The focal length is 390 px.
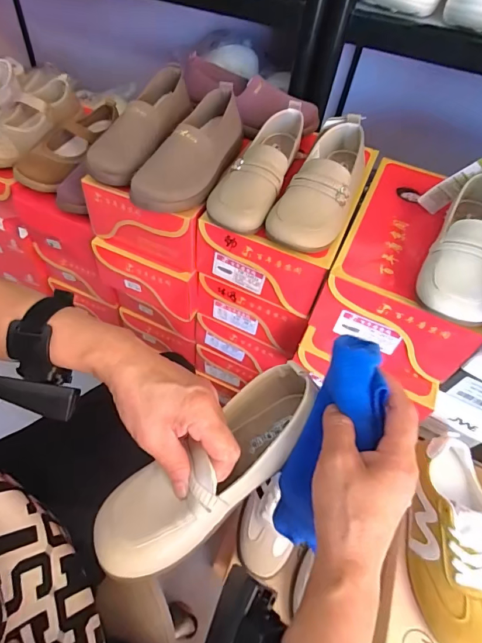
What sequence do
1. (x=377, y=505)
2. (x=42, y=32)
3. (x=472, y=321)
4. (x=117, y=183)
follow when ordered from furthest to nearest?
(x=42, y=32) → (x=117, y=183) → (x=472, y=321) → (x=377, y=505)

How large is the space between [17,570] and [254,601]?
0.154 m

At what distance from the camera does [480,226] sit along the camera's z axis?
45.9cm

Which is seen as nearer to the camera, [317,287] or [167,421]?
[167,421]

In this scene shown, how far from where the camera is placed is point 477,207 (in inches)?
21.99

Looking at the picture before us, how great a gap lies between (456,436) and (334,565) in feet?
1.236

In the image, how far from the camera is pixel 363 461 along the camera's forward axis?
297 millimetres

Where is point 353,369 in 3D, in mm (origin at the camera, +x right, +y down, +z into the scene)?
(86, 34, 320)

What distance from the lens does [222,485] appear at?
320 mm

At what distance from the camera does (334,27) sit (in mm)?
569

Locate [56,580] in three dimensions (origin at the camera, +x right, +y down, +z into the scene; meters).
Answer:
(-0.127, 0.173, 0.276)

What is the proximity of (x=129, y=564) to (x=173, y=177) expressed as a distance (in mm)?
419

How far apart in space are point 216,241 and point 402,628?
520 millimetres

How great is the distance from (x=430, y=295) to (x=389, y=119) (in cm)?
56.1

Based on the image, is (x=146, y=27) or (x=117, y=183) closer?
(x=117, y=183)

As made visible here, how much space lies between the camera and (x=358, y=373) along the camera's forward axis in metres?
0.318

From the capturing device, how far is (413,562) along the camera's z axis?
53.2 cm

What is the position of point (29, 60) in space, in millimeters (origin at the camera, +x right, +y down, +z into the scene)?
(-647, -798, 1074)

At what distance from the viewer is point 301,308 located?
0.577 meters

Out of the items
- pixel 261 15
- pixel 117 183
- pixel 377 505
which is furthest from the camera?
pixel 261 15

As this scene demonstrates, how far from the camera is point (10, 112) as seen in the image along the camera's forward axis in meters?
0.703

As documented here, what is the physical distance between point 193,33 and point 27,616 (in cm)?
102.9

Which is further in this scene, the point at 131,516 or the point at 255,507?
the point at 255,507
